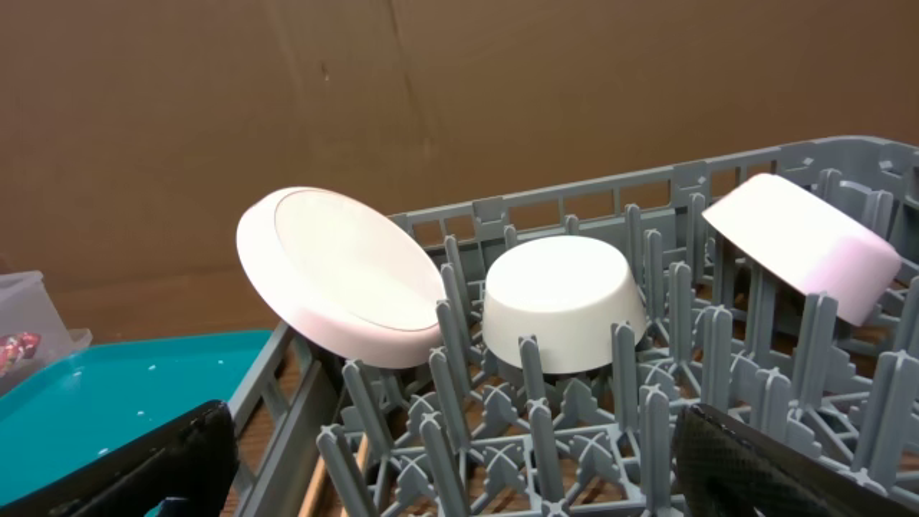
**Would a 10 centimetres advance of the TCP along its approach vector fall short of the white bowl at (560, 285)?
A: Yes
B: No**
A: Yes

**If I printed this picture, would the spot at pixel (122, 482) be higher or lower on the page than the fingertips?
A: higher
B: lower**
B: lower

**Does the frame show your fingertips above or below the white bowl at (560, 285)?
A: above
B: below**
B: below

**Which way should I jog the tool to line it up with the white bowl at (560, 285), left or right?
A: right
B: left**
A: right

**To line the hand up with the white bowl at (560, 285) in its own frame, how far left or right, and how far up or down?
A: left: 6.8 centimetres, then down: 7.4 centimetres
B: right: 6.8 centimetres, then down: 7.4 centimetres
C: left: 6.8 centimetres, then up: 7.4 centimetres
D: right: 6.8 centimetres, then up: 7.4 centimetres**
B: right: 6.8 centimetres, then down: 7.4 centimetres

